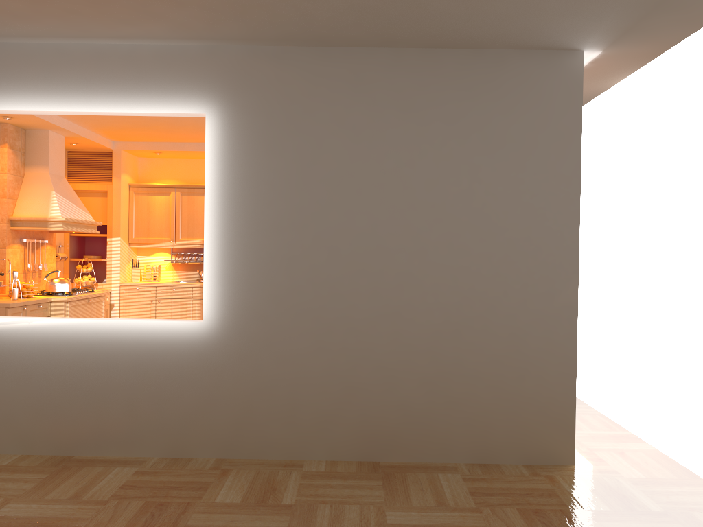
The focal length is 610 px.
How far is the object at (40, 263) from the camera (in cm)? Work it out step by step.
Edges: (40, 240), (40, 270)
Real span ≈ 32.9 cm
Apparent span = 270 - 240 = 30 px
Distance = focal length · real span / apparent span = 610 · 32.9 / 30 = 669.0 cm
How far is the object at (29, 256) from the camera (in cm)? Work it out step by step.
Edges: (29, 240), (29, 271)
Real span ≈ 32.1 cm
Apparent span = 271 - 240 = 31 px
Distance = focal length · real span / apparent span = 610 · 32.1 / 31 = 631.6 cm
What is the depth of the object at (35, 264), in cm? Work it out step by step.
Edges: (37, 240), (36, 270)
Real span ≈ 31.8 cm
Apparent span = √((37 - 36)² + (270 - 240)²) = 30 px
Distance = focal length · real span / apparent span = 610 · 31.8 / 30 = 646.6 cm
